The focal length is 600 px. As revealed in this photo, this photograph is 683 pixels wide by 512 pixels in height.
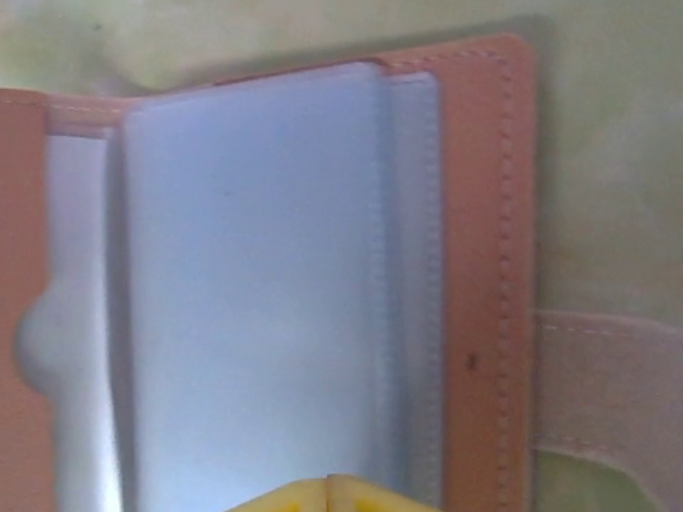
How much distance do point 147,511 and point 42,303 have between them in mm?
47

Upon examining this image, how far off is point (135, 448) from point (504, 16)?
10.5 cm

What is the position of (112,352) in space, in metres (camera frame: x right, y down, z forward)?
(-0.047, 0.020, 0.118)

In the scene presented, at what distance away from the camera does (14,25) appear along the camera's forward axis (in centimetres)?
15.2

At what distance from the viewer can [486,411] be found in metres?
0.094

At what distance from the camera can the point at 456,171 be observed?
3.65 inches

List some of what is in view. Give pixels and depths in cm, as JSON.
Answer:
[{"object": "snap strap", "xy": [633, 393], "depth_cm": 8.6}]

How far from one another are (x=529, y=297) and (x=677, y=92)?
0.114 feet

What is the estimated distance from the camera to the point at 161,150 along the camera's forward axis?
4.42 inches

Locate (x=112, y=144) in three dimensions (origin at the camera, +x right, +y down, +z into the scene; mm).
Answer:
(-46, -23, 119)

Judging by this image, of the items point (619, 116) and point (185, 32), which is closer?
point (619, 116)

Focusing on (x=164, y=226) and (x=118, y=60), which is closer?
(x=164, y=226)

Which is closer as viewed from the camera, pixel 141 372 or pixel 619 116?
pixel 619 116

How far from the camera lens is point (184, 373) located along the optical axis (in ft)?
0.367

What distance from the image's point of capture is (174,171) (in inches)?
4.36

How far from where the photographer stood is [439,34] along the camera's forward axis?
9.9cm

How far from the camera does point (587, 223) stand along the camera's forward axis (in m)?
0.090
